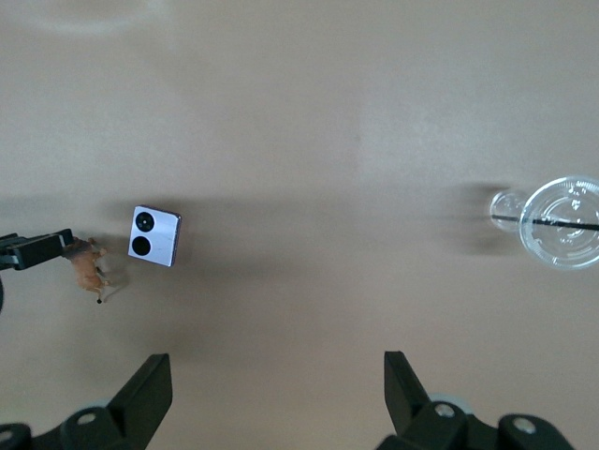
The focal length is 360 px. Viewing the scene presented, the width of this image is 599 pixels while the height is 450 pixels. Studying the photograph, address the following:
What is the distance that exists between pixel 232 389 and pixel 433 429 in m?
0.583

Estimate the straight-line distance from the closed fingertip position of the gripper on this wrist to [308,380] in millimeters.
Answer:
468

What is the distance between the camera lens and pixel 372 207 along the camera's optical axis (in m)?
0.536

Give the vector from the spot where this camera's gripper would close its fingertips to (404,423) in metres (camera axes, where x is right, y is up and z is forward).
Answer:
(0.044, -0.004, -0.047)

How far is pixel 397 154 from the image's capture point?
520 mm

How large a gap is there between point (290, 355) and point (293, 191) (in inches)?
10.45

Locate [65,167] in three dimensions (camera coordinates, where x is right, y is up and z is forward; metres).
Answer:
(-0.394, 0.098, 0.597)

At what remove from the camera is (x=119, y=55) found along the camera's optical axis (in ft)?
1.829

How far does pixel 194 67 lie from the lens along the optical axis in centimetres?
54.3

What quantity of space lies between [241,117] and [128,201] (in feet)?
0.760

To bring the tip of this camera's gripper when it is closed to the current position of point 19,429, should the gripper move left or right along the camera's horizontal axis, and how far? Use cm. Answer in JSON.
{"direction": "left", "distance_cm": 6.6}

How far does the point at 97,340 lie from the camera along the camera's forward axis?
63.7 centimetres

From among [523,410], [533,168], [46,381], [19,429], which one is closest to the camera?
[19,429]

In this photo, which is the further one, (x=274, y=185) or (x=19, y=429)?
(x=274, y=185)

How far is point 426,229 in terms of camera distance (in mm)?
529

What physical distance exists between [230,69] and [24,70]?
0.348m

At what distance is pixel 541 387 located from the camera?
0.539 meters

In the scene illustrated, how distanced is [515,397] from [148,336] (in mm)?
598

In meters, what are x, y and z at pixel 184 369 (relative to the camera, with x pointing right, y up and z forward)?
(-0.201, -0.246, 0.620)

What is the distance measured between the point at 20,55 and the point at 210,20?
1.065 feet

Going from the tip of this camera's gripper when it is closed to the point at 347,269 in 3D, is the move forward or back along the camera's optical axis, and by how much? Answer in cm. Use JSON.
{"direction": "forward", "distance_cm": 39.1}

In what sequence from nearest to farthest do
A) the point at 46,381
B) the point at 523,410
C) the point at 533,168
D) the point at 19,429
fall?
the point at 19,429 < the point at 533,168 < the point at 523,410 < the point at 46,381

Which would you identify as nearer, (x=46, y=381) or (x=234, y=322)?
(x=234, y=322)

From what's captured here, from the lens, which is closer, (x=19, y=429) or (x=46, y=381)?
(x=19, y=429)

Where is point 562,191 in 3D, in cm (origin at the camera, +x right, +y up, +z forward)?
(26.8, 3.6, 37.0)

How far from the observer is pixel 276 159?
1.791ft

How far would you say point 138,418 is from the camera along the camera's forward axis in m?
0.119
